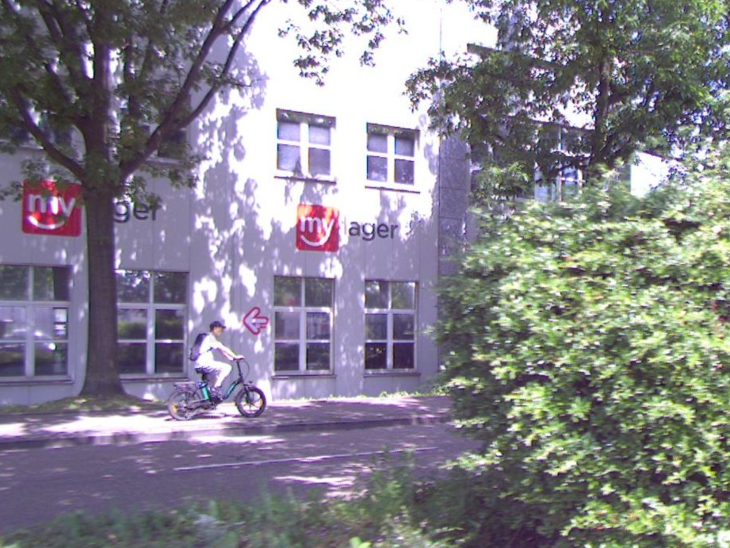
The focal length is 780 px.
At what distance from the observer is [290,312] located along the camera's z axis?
2511cm

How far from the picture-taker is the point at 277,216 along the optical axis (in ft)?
81.8

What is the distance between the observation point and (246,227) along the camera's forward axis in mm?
24533

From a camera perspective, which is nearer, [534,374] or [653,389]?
[653,389]

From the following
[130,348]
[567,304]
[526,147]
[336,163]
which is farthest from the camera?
[336,163]

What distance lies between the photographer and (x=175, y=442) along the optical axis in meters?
11.2

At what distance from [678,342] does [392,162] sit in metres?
25.9

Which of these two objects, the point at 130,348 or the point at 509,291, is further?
the point at 130,348

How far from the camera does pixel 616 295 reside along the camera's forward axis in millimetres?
3410

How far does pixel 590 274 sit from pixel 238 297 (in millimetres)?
21313

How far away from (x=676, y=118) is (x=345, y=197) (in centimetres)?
2185

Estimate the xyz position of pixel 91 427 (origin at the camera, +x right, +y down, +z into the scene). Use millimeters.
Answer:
(-4092, 2247, 12483)

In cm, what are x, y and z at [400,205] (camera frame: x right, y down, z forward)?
(124, -222, 2656)

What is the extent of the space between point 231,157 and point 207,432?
44.5 feet

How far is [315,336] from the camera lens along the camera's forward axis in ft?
83.3

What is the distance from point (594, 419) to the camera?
3.34 m

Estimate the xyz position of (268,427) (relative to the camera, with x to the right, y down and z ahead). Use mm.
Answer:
(-1537, 2388, 12871)

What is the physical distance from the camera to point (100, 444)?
11159 mm

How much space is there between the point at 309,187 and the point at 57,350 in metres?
8.53

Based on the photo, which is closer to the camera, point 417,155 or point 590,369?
point 590,369

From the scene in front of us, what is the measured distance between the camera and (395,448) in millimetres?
9949

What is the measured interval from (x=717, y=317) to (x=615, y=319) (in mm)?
477

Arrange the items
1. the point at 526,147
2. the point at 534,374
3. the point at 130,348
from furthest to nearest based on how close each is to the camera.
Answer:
1. the point at 130,348
2. the point at 526,147
3. the point at 534,374
